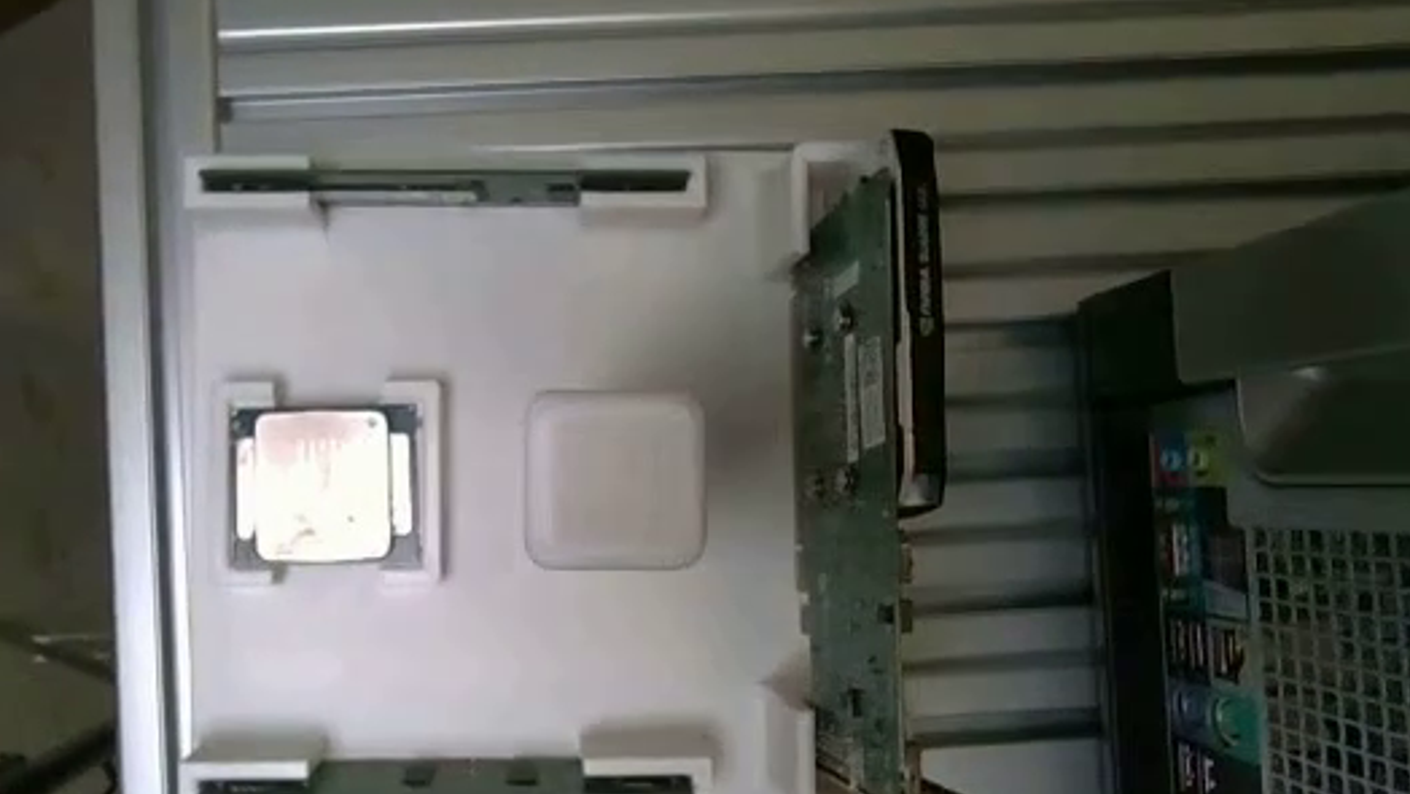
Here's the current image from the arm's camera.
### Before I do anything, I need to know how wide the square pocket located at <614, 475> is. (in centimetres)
Approx. 2.8 centimetres

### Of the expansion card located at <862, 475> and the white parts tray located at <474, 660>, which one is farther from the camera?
The white parts tray

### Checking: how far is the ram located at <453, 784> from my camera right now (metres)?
Approx. 0.293 metres

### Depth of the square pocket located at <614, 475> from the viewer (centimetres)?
Approx. 16.9 centimetres

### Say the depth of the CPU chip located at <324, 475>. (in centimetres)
Approx. 29.8 centimetres

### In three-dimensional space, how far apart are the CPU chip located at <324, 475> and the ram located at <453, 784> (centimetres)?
Approx. 9.3 centimetres

